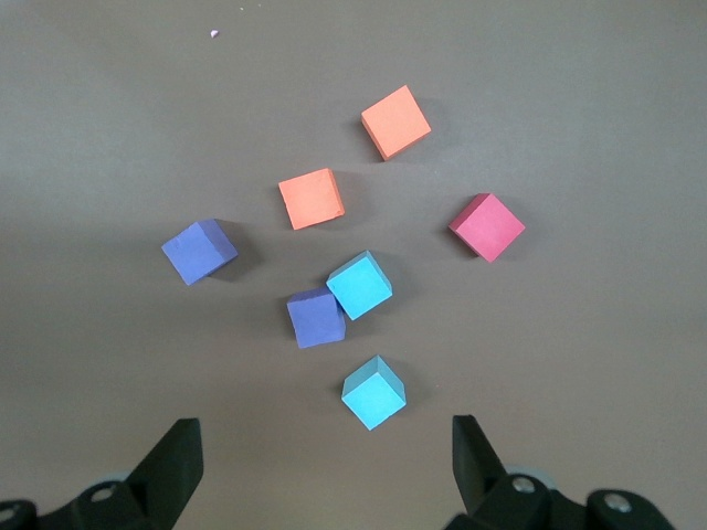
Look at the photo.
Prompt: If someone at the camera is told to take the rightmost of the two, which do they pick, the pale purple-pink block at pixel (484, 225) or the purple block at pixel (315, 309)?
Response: The pale purple-pink block.

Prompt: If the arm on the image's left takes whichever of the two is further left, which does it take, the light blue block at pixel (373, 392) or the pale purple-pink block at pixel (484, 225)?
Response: The light blue block.

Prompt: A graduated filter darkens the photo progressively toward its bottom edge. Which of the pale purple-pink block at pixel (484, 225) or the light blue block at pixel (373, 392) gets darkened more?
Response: The light blue block.

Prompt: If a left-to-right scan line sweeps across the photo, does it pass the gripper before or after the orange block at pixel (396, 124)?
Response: Before.

